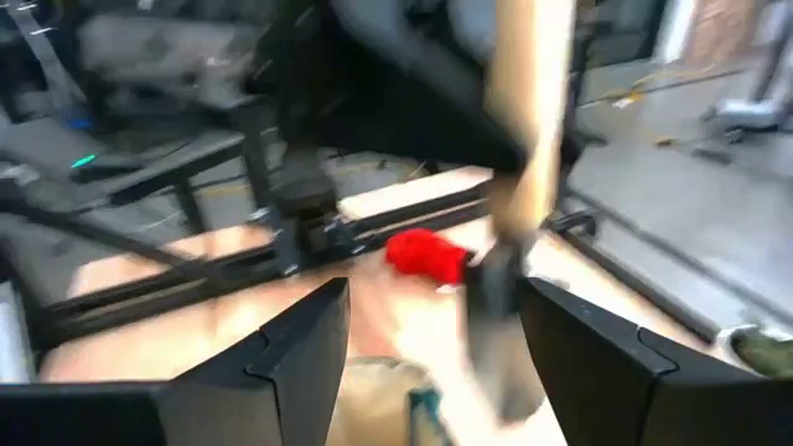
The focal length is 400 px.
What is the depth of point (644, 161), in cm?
282.0
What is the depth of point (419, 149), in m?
0.106
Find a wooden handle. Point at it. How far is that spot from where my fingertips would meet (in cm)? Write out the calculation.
Where the fingertips would meet: pixel (443, 291), depth ~ 10.9 cm
Wooden handle: pixel (529, 68), depth ~ 9.2 cm
Forward = object depth - fingertip depth = 9.2 - 10.9 = -1.7 cm
Right of the fingertips ~ 1.8 cm
Down from the fingertips ~ -5.4 cm
Distance = sqrt(forward**2 + right**2 + down**2) = sqrt((-1.7)**2 + 1.8**2 + (-5.4)**2) = 5.9 cm
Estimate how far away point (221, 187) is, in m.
2.685
